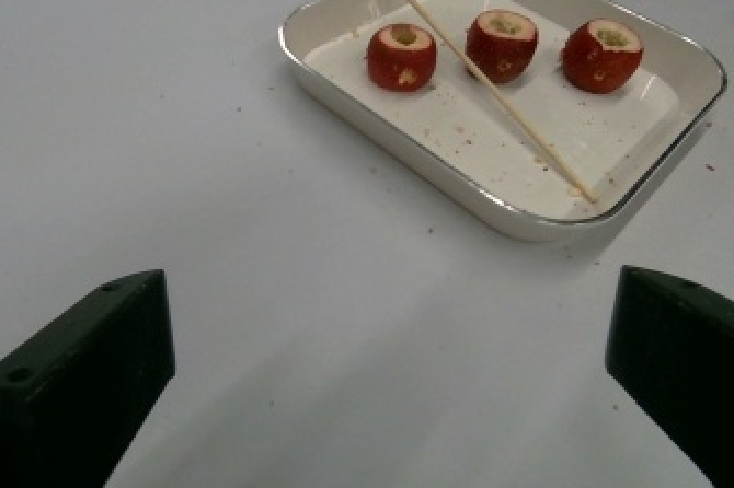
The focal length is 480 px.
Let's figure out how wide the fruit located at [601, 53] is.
Around 3.0 cm.
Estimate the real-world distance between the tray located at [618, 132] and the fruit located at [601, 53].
Around 3.3 cm.
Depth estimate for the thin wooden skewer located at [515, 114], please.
Around 19.2 cm.
